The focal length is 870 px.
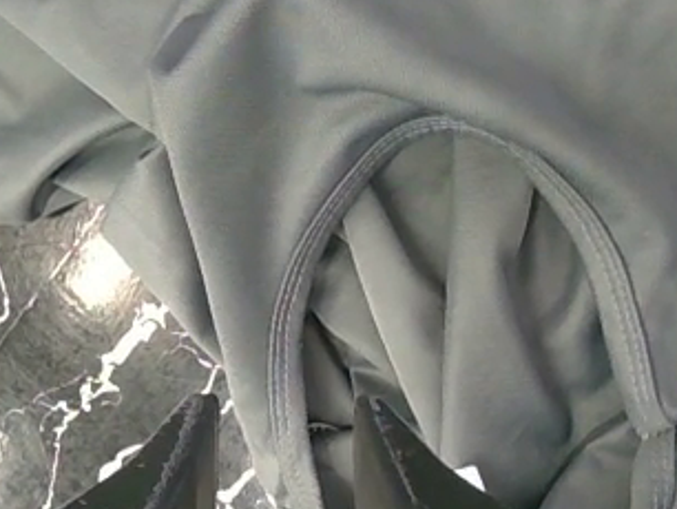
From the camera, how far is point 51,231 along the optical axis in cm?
33.6

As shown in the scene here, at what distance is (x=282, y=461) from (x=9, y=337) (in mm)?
137

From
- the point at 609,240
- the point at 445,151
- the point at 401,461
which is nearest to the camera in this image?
the point at 401,461

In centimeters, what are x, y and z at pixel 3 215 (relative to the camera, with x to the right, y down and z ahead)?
(-12.7, -1.5, 32.4)

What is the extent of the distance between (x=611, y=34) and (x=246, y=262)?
130mm

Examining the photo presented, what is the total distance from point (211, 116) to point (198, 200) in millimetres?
25

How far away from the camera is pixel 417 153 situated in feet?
0.930

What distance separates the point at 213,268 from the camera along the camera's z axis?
0.261 metres

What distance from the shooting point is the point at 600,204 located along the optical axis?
0.870 feet

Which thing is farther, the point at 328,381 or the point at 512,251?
the point at 328,381

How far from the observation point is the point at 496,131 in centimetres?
25.3

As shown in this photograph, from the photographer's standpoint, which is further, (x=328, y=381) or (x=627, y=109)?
(x=328, y=381)

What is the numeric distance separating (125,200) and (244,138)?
0.058m

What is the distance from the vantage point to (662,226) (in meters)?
0.264

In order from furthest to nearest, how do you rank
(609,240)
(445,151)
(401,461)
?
(445,151)
(609,240)
(401,461)

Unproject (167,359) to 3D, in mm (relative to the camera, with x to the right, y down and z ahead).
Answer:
(-66, 40, 328)

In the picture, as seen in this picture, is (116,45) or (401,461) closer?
(401,461)

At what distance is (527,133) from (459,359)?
7.0cm

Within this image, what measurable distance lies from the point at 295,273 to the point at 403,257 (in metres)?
0.034

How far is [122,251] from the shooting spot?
30.1 cm

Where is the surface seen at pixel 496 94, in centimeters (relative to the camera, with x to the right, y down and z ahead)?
(4.5, -4.5, 25.1)

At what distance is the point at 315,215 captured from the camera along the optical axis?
0.264m

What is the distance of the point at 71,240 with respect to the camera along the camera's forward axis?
334 millimetres
